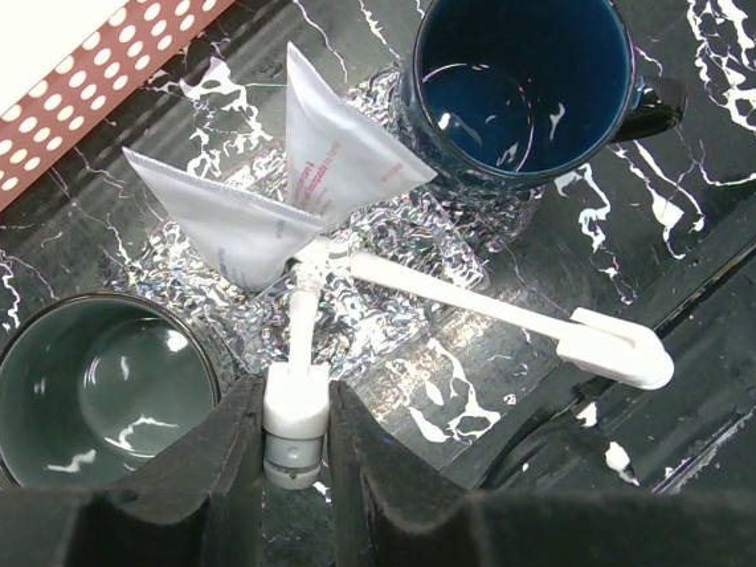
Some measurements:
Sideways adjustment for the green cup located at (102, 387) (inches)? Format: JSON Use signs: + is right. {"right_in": -4.1}
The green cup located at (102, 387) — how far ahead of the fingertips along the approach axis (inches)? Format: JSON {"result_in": 3.4}
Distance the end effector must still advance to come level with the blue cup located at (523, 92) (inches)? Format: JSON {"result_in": 7.9}
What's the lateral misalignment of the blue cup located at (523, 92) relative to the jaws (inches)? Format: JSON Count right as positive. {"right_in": 4.6}
